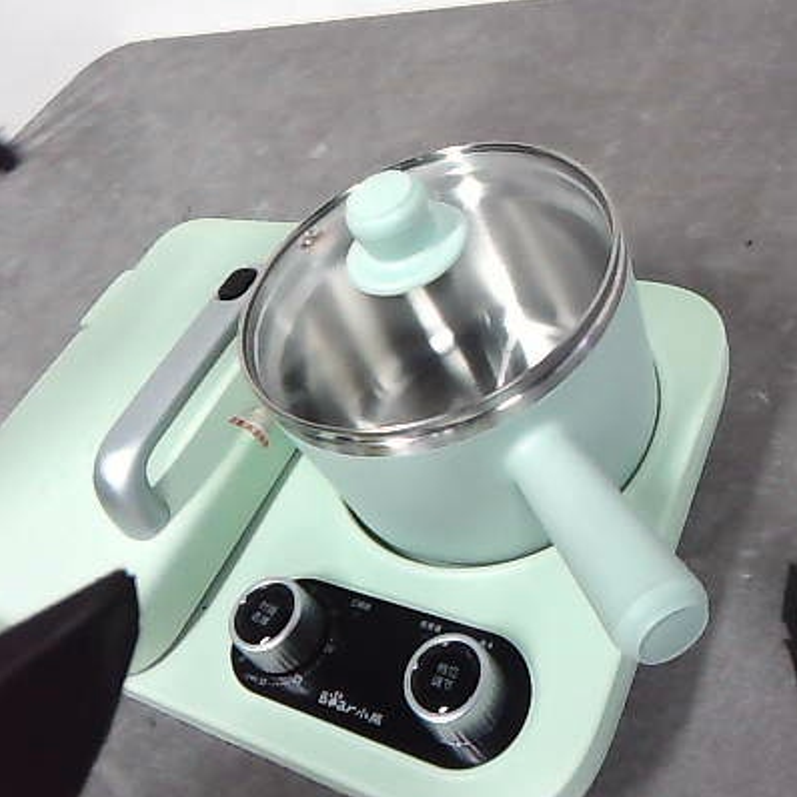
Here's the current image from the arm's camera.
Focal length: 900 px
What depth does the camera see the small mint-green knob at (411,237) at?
32.0 centimeters
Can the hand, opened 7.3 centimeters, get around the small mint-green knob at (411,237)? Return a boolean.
true
